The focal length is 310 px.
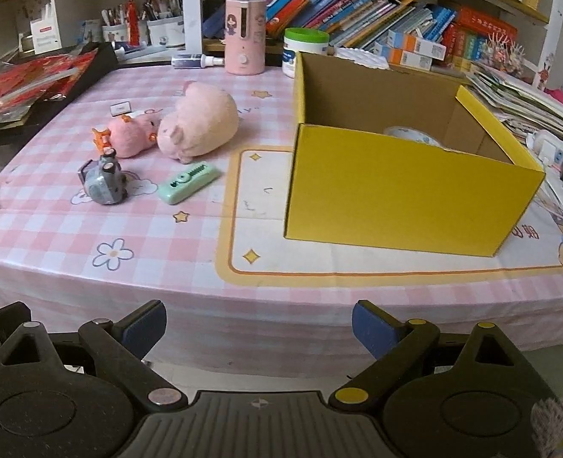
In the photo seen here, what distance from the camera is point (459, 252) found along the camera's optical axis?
300 millimetres

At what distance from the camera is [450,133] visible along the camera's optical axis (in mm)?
410

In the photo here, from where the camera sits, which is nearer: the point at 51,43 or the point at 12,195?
the point at 12,195

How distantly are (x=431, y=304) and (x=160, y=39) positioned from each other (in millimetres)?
912

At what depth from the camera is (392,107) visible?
1.332 feet

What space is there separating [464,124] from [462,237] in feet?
0.61

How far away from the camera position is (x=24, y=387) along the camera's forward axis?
0.04m

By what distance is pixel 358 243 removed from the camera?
0.30 meters

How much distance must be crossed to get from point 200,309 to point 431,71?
0.79m

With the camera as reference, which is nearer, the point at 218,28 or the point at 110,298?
the point at 110,298

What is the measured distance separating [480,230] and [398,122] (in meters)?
0.21

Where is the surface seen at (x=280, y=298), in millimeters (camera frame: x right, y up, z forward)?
(0, -56, 255)

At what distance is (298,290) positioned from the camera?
261 mm

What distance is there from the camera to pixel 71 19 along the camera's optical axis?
622mm

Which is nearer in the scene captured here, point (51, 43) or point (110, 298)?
point (110, 298)

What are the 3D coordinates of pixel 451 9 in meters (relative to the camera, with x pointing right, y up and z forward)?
(0.483, 0.596, 0.628)

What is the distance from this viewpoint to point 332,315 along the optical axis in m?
0.26

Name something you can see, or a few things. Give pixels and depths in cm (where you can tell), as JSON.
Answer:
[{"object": "large pig plush", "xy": [201, 122], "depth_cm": 34.1}, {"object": "green case", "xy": [188, 182], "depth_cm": 32.1}, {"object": "smaller pink plush", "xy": [129, 137], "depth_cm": 34.6}, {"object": "small card", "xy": [120, 108]}, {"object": "yellow box", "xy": [397, 197], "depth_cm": 25.4}, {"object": "mat", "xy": [269, 260], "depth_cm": 28.0}]
